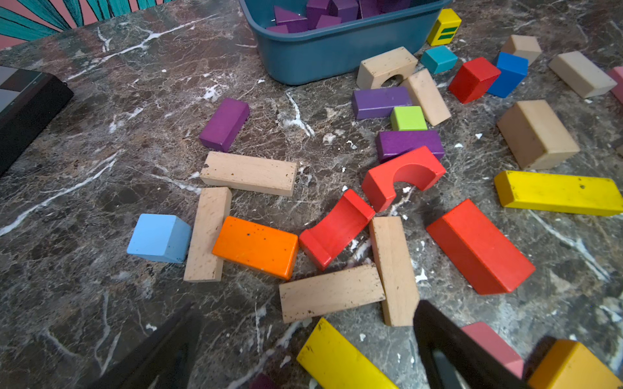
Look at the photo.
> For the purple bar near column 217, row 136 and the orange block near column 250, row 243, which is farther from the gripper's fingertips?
the purple bar
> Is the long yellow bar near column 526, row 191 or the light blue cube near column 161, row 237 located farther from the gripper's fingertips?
the long yellow bar
